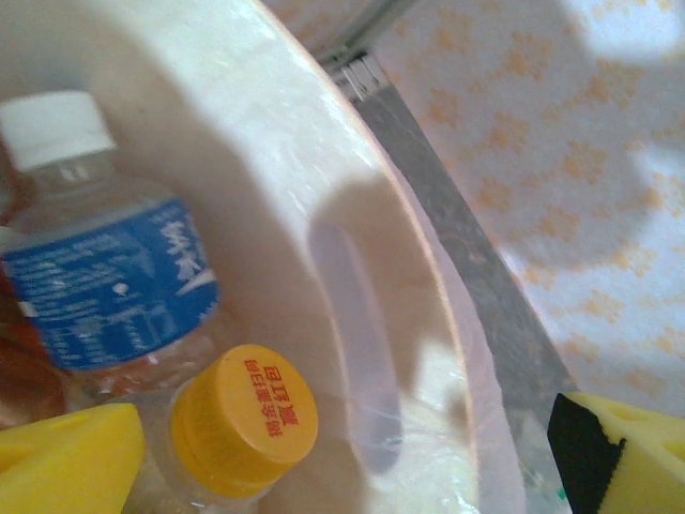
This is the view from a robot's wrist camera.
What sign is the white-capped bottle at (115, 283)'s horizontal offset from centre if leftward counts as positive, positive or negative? positive
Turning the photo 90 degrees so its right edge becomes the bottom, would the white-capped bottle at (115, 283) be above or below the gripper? above
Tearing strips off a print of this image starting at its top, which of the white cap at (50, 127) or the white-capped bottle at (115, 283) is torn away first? the white cap
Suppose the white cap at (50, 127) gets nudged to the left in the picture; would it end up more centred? no
